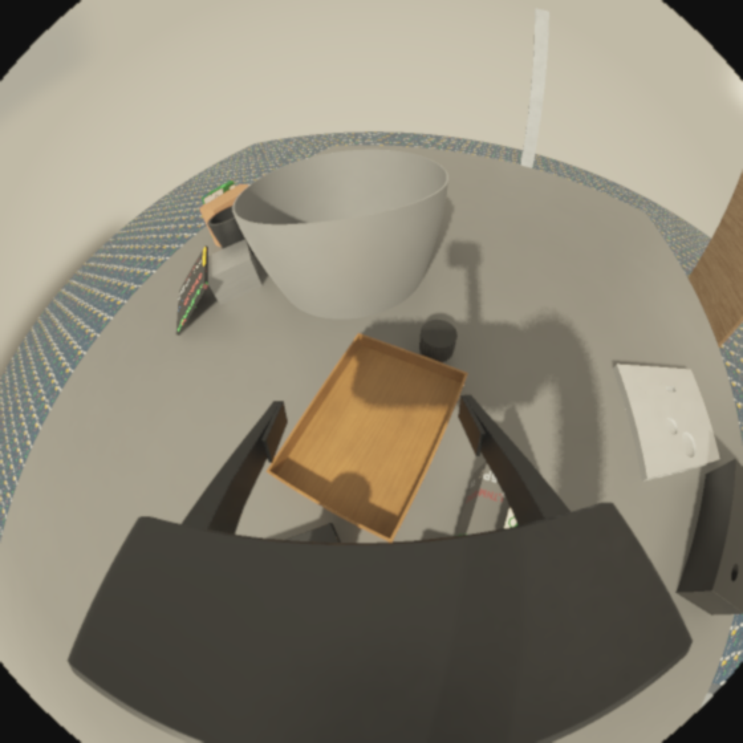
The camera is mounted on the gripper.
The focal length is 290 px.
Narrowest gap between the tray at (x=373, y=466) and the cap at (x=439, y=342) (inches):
0.4 inches
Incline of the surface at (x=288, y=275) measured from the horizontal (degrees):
80 deg
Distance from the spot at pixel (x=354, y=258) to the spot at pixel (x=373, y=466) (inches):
6.9 inches
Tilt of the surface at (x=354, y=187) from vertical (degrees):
9 deg
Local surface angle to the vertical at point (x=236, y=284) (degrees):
0 deg
